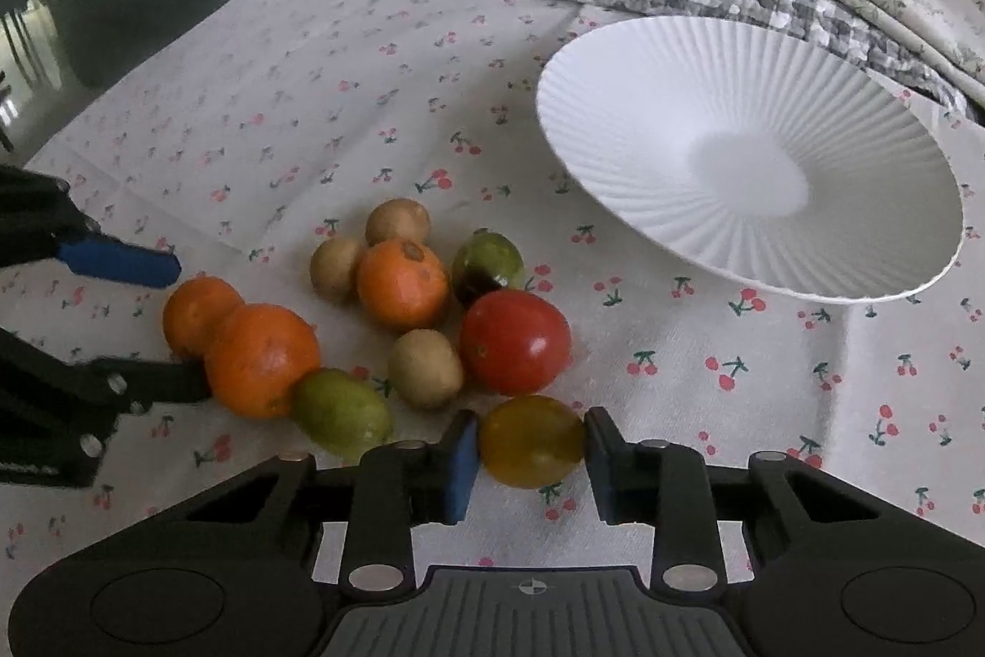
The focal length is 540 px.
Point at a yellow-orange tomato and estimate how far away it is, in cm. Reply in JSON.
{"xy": [531, 440], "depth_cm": 13.2}
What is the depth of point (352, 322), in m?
0.21
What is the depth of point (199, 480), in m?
0.16
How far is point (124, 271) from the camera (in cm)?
18.1
